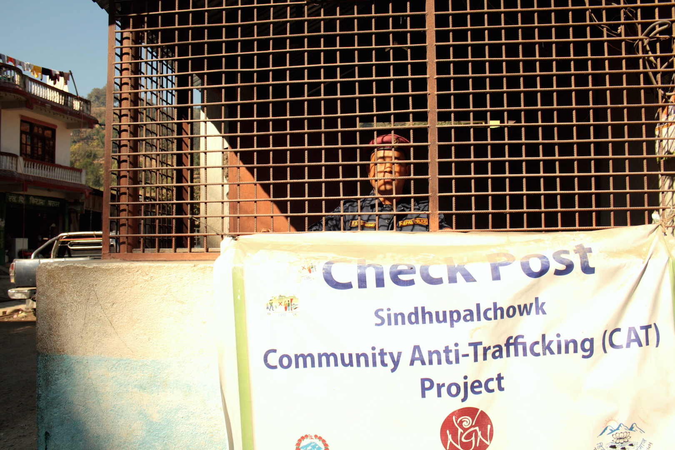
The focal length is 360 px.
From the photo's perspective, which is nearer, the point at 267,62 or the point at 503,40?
the point at 503,40

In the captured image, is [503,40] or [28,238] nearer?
[503,40]

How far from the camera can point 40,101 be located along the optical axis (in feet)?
55.2

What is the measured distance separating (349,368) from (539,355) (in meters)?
0.86

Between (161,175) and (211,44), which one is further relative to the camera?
(211,44)

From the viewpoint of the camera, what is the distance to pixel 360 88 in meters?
5.40

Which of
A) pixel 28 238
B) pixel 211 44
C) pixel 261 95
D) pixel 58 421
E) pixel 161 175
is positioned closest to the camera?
pixel 58 421

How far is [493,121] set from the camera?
499 centimetres

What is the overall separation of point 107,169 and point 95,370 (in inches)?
53.8

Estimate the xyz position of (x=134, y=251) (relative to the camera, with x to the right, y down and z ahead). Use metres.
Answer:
(-1.48, 0.19, 2.66)

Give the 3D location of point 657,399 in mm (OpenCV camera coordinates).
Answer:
(1454, 795, 1658)

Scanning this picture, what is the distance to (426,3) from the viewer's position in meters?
2.37

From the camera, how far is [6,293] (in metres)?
10.1

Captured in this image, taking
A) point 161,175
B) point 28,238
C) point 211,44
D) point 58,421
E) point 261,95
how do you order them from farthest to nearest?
point 28,238 → point 261,95 → point 211,44 → point 161,175 → point 58,421

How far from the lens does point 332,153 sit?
495 cm

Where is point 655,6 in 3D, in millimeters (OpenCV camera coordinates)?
(1999, -1378, 2295)

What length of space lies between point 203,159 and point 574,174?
2.41m

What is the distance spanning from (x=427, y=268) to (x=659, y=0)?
311 centimetres

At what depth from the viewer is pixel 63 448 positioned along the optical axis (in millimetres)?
2232

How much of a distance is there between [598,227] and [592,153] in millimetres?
626

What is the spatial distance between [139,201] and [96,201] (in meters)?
23.9

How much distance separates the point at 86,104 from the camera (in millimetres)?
20438

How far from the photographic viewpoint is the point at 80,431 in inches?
87.0
